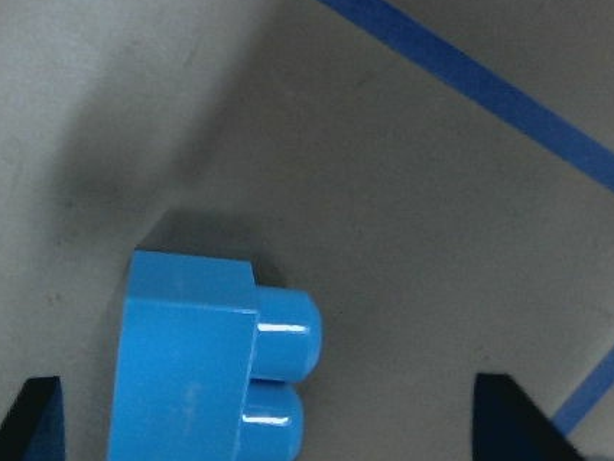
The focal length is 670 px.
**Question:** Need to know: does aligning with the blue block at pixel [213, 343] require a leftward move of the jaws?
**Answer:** yes

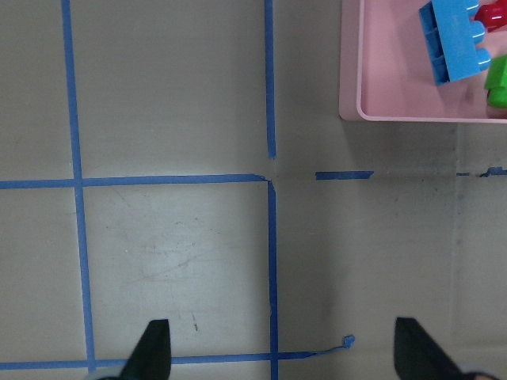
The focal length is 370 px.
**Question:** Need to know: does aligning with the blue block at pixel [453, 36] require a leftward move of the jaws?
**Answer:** no

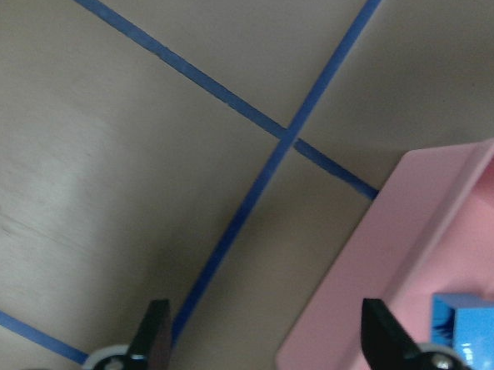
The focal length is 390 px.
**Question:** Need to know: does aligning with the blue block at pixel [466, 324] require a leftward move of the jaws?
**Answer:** no

